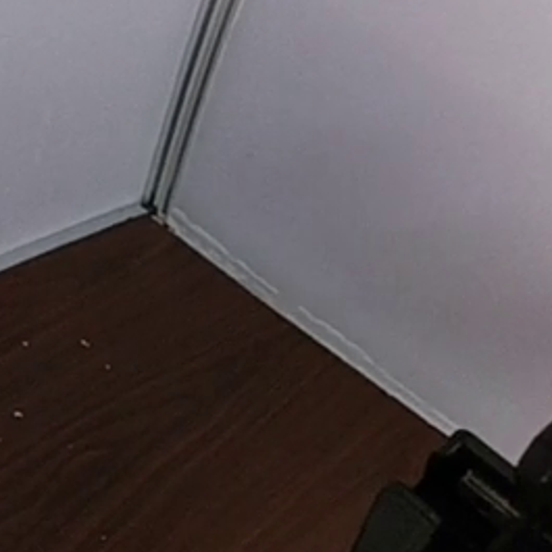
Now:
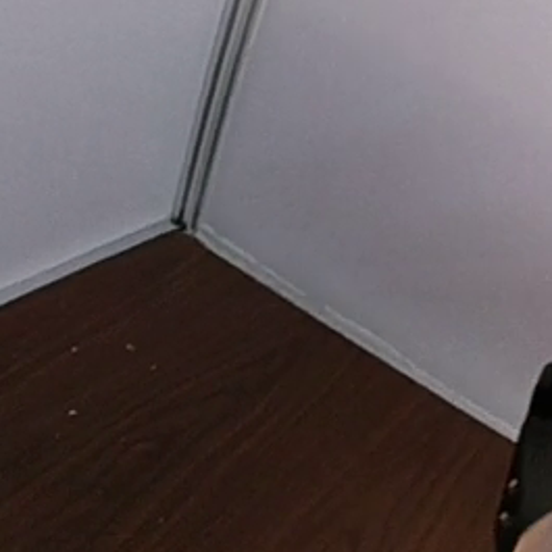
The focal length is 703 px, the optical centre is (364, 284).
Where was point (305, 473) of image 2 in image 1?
[261, 492]
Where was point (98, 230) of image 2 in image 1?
[62, 213]
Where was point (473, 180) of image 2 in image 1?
[461, 184]
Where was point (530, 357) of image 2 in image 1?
[515, 376]
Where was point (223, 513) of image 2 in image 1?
[171, 533]
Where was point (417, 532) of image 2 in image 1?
out of view
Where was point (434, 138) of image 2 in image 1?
[422, 137]
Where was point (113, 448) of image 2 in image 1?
[58, 456]
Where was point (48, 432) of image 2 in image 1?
out of view
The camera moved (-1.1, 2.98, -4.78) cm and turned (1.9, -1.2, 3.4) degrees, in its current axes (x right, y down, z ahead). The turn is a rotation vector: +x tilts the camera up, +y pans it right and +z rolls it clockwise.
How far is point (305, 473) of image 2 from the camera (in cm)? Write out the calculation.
Match in image 1: (261, 492)
Lens distortion: too large to triangulate
Depth ~ 62.9 cm
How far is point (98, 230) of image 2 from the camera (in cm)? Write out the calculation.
Match in image 1: (62, 213)
Lens distortion: too large to triangulate
Depth ~ 80.7 cm
